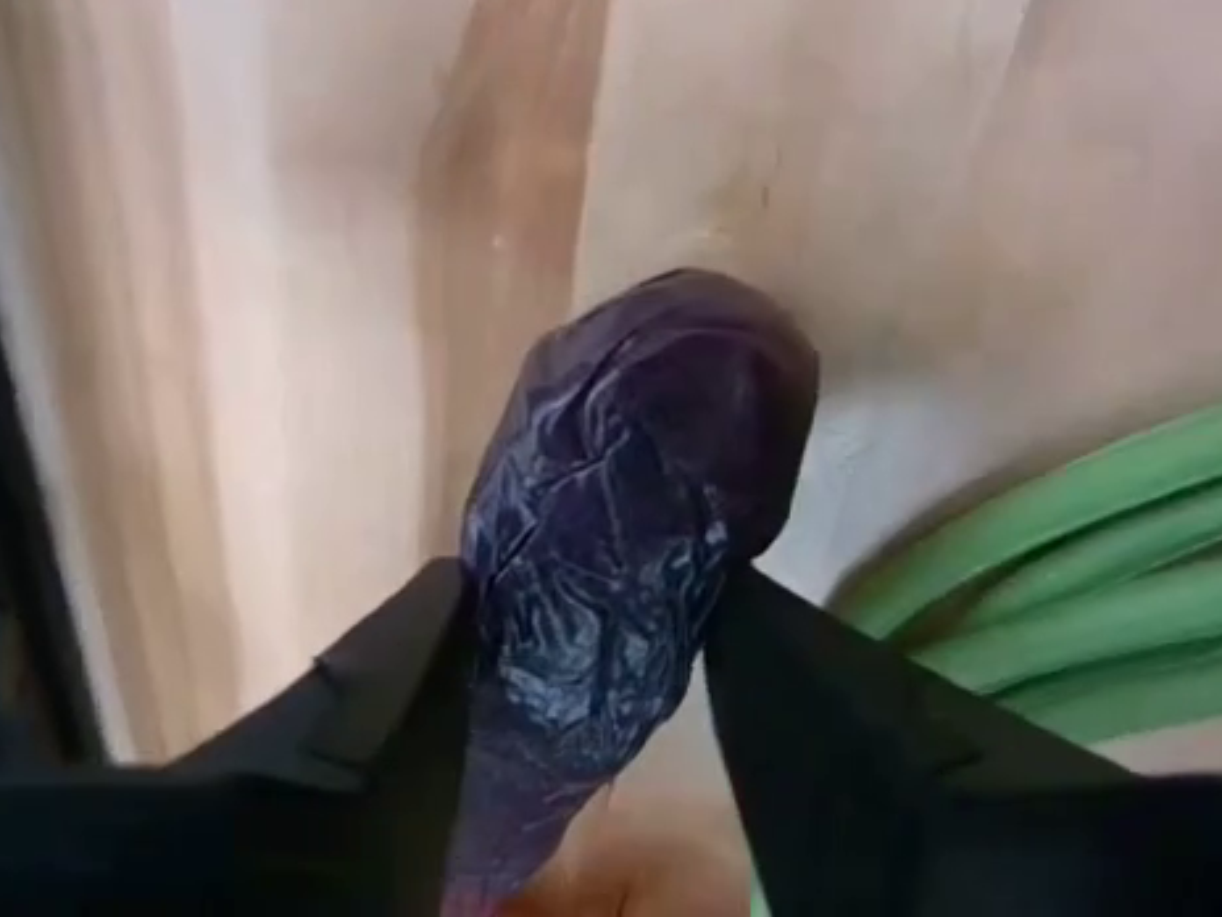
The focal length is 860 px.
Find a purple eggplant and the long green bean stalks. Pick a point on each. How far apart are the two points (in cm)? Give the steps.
Purple eggplant: pixel (651, 501), depth ≈ 9.0 cm
Long green bean stalks: pixel (1152, 552), depth ≈ 11.3 cm
Gap across the image ≈ 7.1 cm
Depth gap = 11.3 - 9.0 = 2.3 cm
Straight-line distance = sqrt(gap across the image^2 + depth gap^2) = sqrt(7.1^2 + 2.3^2) = 7.5 cm
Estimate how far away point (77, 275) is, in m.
0.145
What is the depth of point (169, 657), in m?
0.197
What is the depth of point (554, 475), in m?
0.093
